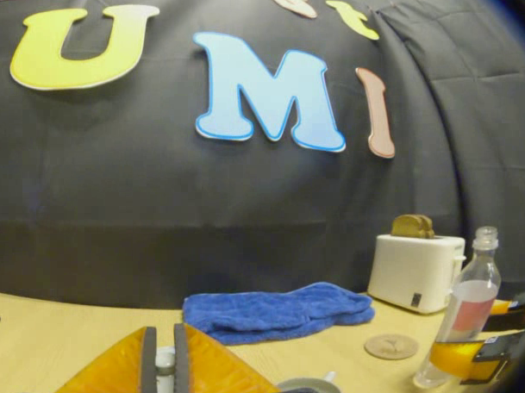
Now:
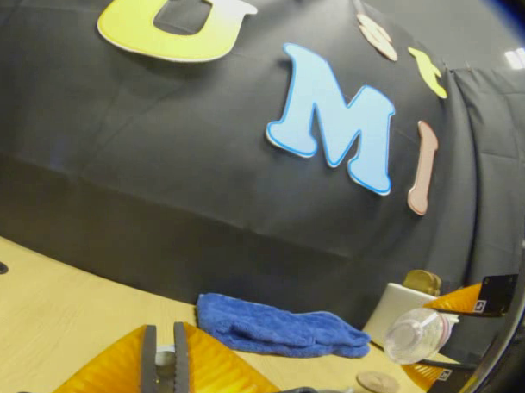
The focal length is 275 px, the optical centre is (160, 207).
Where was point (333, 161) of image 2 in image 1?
[274, 135]
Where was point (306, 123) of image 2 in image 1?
[235, 106]
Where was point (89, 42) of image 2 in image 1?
[8, 92]
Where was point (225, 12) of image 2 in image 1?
[127, 22]
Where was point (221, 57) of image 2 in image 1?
[134, 68]
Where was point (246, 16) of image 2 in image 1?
[150, 19]
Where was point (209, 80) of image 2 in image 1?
[131, 94]
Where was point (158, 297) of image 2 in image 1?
[144, 310]
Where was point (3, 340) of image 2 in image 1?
[3, 379]
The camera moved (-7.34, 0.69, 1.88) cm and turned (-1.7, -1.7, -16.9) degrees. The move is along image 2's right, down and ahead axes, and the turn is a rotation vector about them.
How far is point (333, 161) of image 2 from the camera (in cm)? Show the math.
Match in image 1: (274, 135)
Lens distortion: too large to triangulate
Estimated depth ~ 51.4 cm
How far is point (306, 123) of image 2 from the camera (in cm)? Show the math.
Match in image 1: (235, 106)
Lens distortion: too large to triangulate
Estimated depth ~ 51.1 cm
